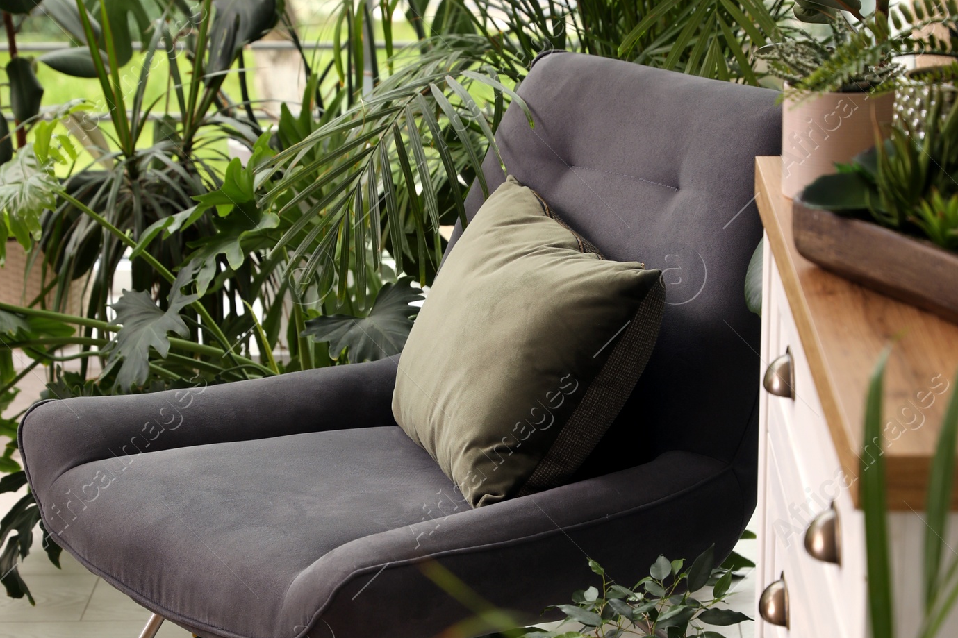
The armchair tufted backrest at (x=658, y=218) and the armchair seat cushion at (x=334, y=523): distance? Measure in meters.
About 0.51 meters

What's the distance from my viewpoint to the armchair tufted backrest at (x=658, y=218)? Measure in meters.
About 2.62 meters

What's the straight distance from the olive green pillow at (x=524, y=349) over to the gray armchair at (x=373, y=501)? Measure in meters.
About 0.25 meters

